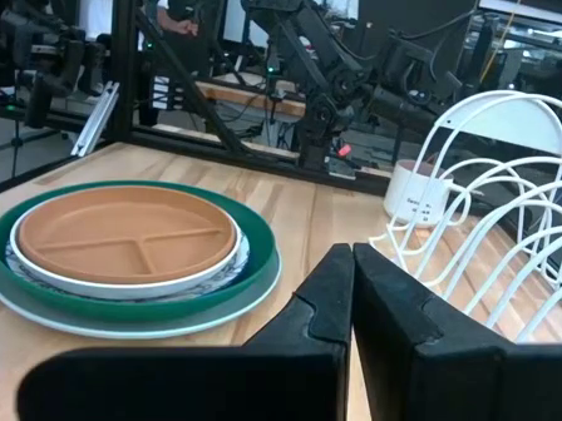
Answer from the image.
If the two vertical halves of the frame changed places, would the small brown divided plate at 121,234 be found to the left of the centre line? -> no
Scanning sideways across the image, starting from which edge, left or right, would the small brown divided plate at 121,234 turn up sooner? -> left
